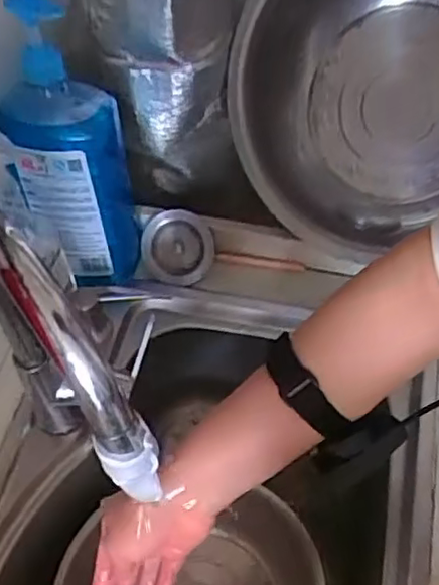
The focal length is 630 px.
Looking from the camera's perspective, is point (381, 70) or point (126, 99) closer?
point (126, 99)

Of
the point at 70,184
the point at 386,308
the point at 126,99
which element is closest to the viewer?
the point at 386,308

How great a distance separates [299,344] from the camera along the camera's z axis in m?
0.426

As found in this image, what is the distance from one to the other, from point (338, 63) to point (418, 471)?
48.7cm

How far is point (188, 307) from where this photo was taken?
737 millimetres

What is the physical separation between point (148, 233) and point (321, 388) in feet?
1.262

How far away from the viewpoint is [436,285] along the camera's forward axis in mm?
404

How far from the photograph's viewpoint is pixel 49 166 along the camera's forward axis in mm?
624

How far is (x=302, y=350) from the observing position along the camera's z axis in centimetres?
42.3

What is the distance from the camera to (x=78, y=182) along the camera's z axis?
636 millimetres

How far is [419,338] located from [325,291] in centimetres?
33.1

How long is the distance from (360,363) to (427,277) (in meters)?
0.071

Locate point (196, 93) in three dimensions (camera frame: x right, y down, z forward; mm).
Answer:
(-22, -208, 707)

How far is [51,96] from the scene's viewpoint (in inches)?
23.84

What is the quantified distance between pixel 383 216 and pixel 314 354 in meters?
0.390

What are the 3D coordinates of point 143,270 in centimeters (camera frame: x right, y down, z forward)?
(-8.7, -2.3, 74.8)

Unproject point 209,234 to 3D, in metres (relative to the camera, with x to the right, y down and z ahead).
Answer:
(-0.010, -0.065, 0.748)

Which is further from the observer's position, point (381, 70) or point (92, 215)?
point (381, 70)

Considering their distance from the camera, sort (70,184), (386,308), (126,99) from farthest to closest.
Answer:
(126,99) → (70,184) → (386,308)

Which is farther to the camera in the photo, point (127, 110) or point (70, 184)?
point (127, 110)

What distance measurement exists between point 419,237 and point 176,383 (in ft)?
1.523

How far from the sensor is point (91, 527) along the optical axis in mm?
642

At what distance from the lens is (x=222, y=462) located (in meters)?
0.430
